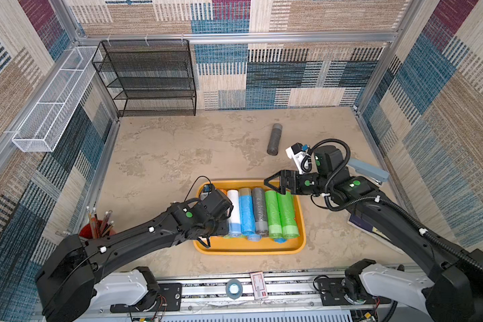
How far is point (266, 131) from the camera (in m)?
1.150
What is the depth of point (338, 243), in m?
0.851
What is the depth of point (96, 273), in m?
0.415
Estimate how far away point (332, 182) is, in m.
0.618
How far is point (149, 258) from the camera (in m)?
0.823
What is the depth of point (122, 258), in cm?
45.7
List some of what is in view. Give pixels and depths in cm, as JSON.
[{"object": "green roll beside white", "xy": [274, 224], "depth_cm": 80.7}, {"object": "tape roll on rail", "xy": [234, 296], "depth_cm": 74.5}]
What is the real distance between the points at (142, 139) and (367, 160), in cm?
96.6
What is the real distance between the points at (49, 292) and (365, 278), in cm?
67.6
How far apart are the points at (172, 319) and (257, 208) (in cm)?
39.5
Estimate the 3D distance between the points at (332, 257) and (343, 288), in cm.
9.2
